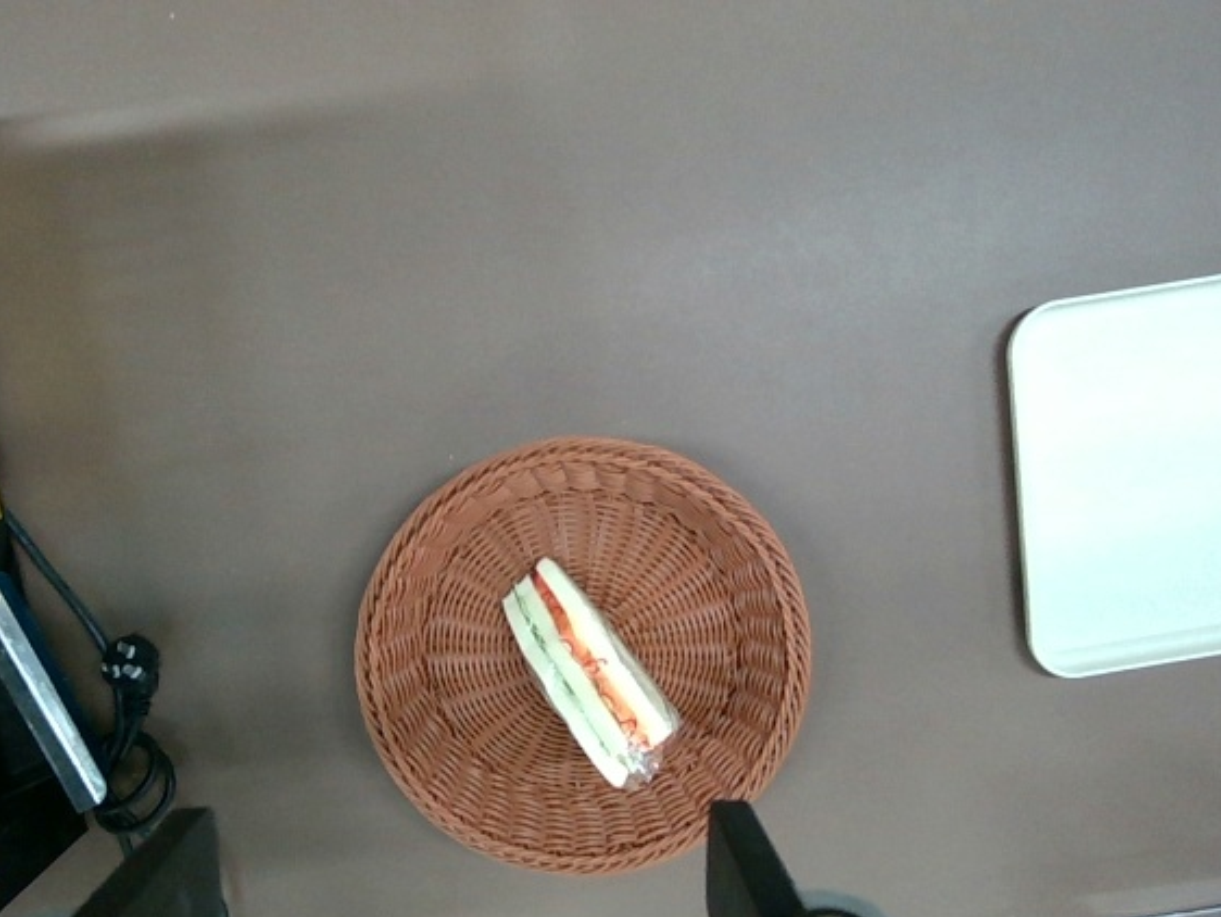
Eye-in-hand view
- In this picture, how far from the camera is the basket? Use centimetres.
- 57.1 centimeters, roughly.
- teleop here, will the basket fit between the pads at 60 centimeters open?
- Yes.
